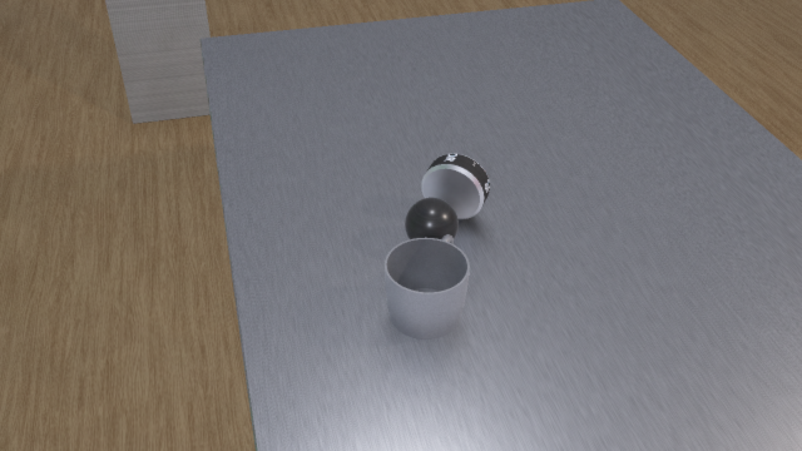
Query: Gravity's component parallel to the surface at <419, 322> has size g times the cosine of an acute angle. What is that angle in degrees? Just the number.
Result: 5
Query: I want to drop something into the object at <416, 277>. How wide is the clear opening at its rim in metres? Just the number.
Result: 0.088
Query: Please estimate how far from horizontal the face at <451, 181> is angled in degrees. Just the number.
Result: 90
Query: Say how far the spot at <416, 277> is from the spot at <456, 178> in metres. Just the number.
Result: 0.150
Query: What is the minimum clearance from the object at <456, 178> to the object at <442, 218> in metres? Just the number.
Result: 0.024
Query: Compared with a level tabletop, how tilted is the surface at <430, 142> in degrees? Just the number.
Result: 0
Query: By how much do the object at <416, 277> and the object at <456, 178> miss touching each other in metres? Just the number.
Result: 0.092
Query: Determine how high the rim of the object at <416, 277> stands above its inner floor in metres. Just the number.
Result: 0.071
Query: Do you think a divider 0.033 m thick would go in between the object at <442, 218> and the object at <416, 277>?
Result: no
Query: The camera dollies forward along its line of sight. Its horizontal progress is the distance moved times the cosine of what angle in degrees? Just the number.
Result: 39
